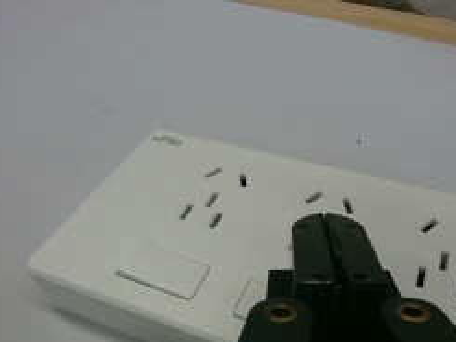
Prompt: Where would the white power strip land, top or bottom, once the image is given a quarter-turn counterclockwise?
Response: top

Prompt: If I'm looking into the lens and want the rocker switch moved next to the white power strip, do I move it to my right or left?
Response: left

